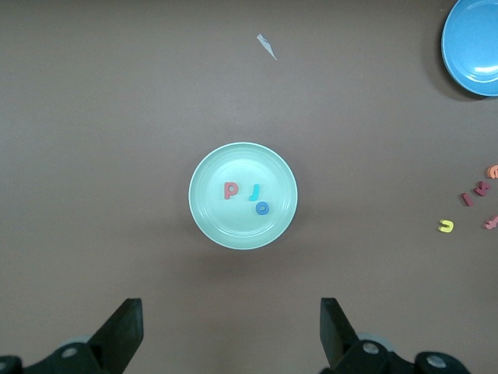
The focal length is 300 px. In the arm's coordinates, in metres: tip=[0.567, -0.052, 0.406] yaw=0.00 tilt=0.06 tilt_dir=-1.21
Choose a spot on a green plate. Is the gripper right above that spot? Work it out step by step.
Green plate: pixel (243, 191)
Where the gripper would land: (241, 192)
Offset right in the image ≈ 0.004 m
Offset up in the image ≈ 0.001 m
Image right, in the arm's axes = (cos(yaw), sin(yaw)) = (cos(0.00), sin(0.00)) = (1.000, 0.000)
Image up, in the arm's axes = (-sin(yaw), cos(yaw)) = (0.000, 1.000)
Move = offset right * image right + offset up * image up = 0.004 * (1.000, 0.000) + 0.001 * (0.000, 1.000) = (0.004, 0.001) m
New position = tip + move = (0.567, -0.052) + (0.004, 0.001) = (0.571, -0.051) m
Distance to move = sqrt(0.004^2 + 0.001^2) = 0.004 m
Lined up (within 0.02 m)? 0.004 < 0.02, so yes
